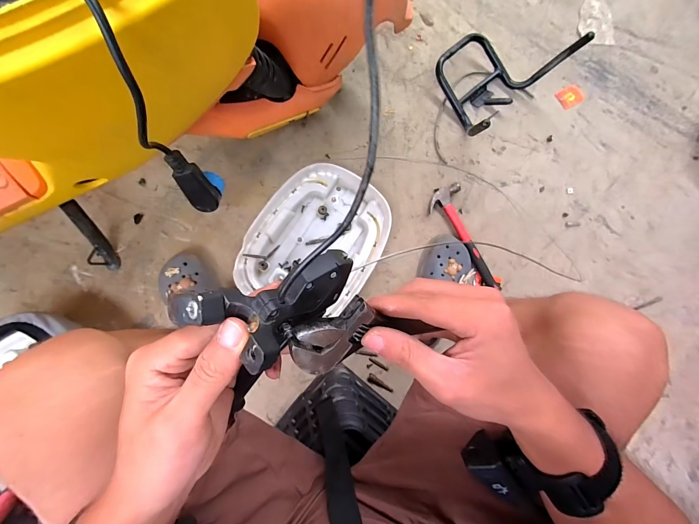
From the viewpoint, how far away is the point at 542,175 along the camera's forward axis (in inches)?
30.84

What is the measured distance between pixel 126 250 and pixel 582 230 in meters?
1.080

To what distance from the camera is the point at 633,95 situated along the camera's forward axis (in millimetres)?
850

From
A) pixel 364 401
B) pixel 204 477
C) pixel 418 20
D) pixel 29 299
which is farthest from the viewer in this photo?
pixel 418 20

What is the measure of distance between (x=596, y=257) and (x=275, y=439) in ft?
2.802

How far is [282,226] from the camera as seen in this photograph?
68.9 cm

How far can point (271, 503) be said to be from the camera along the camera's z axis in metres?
0.343

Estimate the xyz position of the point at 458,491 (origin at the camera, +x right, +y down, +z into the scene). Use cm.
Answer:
(10.6, 22.2, 29.8)

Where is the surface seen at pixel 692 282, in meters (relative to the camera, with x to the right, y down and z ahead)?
(0.900, 0.054, 0.806)

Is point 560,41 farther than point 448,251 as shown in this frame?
Yes

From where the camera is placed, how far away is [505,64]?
82.2cm

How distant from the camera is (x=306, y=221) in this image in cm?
70.4

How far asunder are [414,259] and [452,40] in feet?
1.930

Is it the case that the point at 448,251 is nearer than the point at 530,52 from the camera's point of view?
Yes

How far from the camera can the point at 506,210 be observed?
76.3 cm

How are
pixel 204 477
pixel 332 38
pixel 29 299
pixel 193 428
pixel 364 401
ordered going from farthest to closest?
pixel 29 299, pixel 364 401, pixel 332 38, pixel 204 477, pixel 193 428

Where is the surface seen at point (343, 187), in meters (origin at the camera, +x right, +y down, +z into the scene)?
(-0.015, -0.176, 0.721)

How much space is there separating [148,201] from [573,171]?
104.1 cm

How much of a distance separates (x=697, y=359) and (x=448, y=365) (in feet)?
3.328

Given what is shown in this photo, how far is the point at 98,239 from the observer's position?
618mm

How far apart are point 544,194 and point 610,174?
20.2cm

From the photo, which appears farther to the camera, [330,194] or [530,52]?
[530,52]

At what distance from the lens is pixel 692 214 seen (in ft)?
2.684
